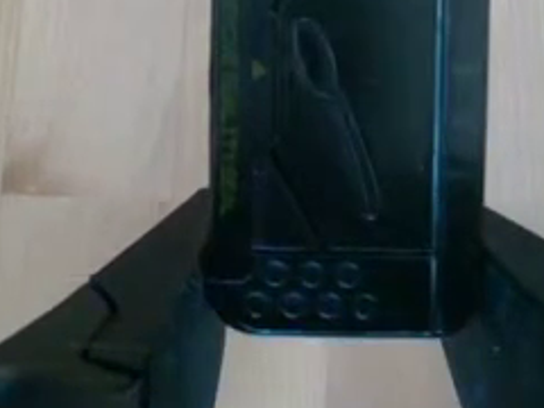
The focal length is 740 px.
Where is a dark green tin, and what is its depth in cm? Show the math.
Position in the image: (343, 69)
Endpoints: (210, 75), (487, 83)
Apparent span = sqrt((487 - 210)**2 + (83 - 75)**2) = 277 px
Physical span ~ 3.0 cm
Distance from the camera = focal length * physical span / apparent span = 740 * 3.0 / 277 = 8.0 cm
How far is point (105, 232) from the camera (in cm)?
20.5
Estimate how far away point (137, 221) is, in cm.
20.8
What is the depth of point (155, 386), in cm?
6.1
